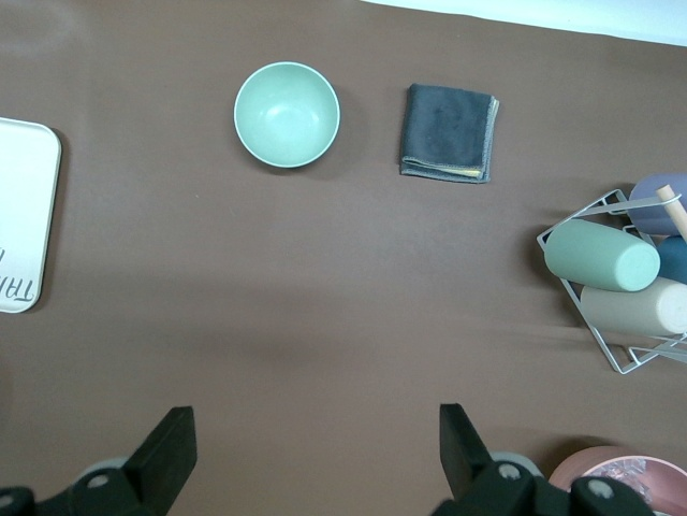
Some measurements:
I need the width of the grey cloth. ~125 mm
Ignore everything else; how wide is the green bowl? ~134 mm
